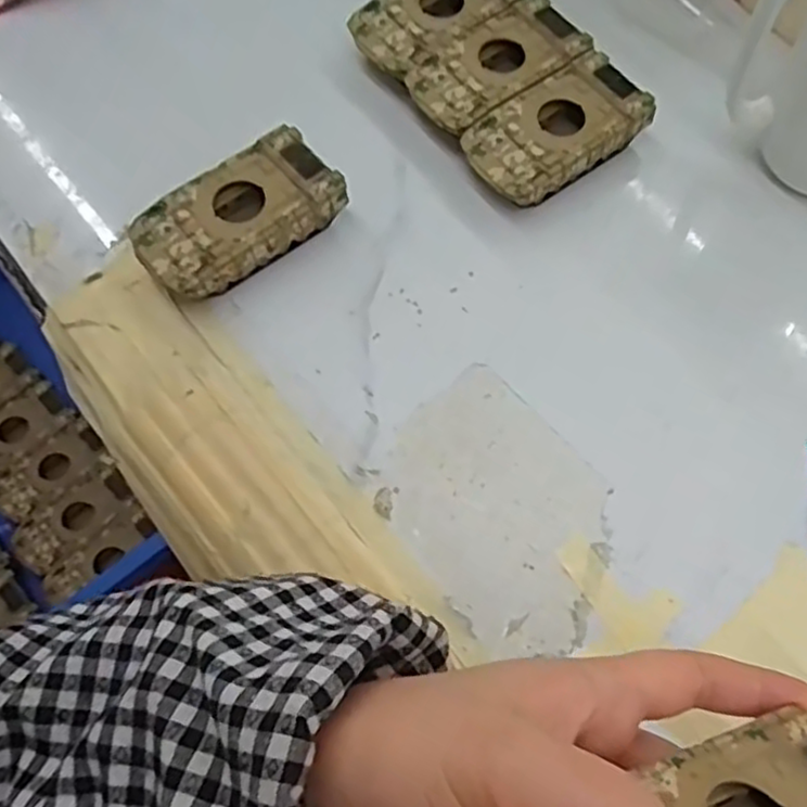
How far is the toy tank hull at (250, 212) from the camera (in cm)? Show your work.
Edges: (147, 271), (322, 161)
Actual size ≈ 10.1 cm
Apparent size = √((322 - 147)² + (271 - 161)²) = 207 px
Focal length ≈ 730 px
Depth = focal length · actual size / apparent size = 730 · 10.1 / 207 = 35.6 cm
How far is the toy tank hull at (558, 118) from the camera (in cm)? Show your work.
Edges: (480, 179), (631, 82)
Actual size ≈ 9.3 cm
Apparent size = √((631 - 480)² + (179 - 82)²) = 179 px
Depth = focal length · actual size / apparent size = 730 · 9.3 / 179 = 37.9 cm
